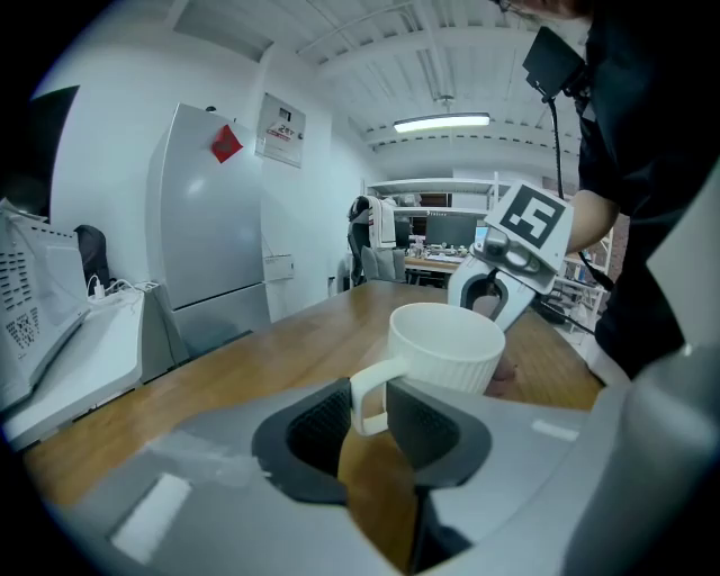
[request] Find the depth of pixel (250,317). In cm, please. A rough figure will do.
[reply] 82 centimeters
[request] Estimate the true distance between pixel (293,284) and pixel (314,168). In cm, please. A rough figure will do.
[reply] 112 centimeters
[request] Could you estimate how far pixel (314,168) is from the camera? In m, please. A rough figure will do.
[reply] 1.37 meters
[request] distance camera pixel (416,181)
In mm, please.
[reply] 2062 millimeters
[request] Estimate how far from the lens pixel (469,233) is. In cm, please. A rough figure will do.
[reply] 164 centimeters
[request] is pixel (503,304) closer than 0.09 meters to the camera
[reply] nope
